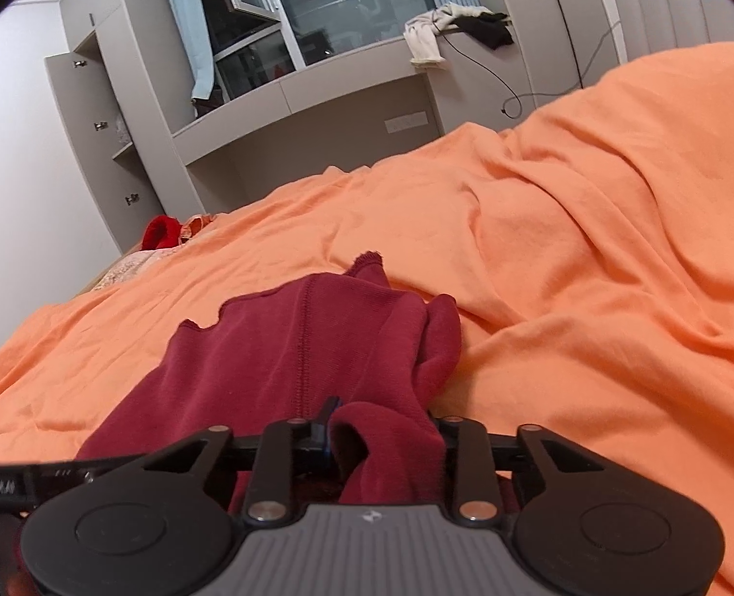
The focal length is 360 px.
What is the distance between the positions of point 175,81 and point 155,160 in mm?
523

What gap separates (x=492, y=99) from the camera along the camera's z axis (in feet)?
4.539

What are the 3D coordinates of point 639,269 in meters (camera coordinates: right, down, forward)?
(0.183, -0.023, 0.190)

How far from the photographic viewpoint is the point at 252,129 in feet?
5.298

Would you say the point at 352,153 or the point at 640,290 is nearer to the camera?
the point at 640,290

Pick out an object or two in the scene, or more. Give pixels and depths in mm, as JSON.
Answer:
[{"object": "ledge", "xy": [317, 85], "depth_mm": 1467}, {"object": "garment", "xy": [297, 332], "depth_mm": 160}]

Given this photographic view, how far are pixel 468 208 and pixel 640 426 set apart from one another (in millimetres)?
222

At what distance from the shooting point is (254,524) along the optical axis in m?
0.052

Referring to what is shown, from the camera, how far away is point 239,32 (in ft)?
6.097

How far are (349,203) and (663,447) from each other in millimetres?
463

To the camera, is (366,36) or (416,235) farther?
(366,36)

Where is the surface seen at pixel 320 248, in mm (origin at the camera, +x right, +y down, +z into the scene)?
(-50, -54, 385)

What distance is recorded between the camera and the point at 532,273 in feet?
0.742

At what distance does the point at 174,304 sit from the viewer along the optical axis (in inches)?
16.14

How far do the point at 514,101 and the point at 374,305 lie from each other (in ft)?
5.400

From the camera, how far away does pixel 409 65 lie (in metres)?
1.372

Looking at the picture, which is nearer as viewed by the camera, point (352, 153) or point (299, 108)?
point (299, 108)

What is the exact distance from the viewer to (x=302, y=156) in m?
2.131
